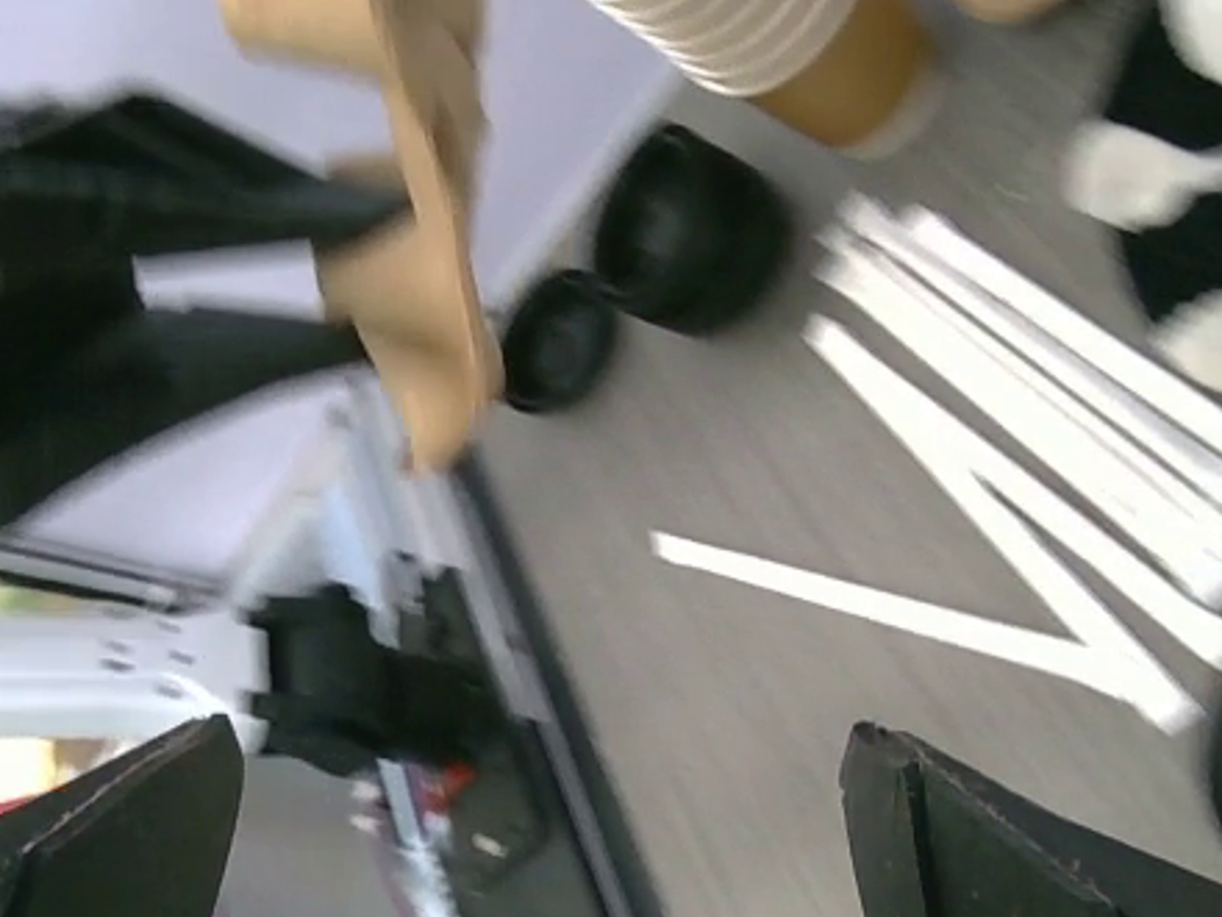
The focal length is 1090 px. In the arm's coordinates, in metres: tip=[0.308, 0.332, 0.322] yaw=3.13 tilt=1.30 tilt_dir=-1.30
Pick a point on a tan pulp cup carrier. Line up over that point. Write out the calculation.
Tan pulp cup carrier: pixel (381, 15)
Where the gripper would land: (1205, 875)
Gap right in the image ≈ -0.045 m
Gap up in the image ≈ 0.156 m
Image right, in the arm's axes = (cos(yaw), sin(yaw)) = (cos(3.13), sin(3.13)) = (-1.000, 0.012)
Image up, in the arm's axes = (-sin(yaw), cos(yaw)) = (-0.012, -1.000)
Move = gap right × image right + gap up × image up = -0.045 × (-1.000, 0.012) + 0.156 × (-0.012, -1.000) = (0.043, -0.157) m
Target = tip + move = (0.308, 0.332) + (0.043, -0.157) = (0.351, 0.175) m
Distance to move = √(0.043² + (-0.157)²) = 0.163 m
Lined up before the move (within 0.02 m)? 0.163 ≥ 0.02, so no
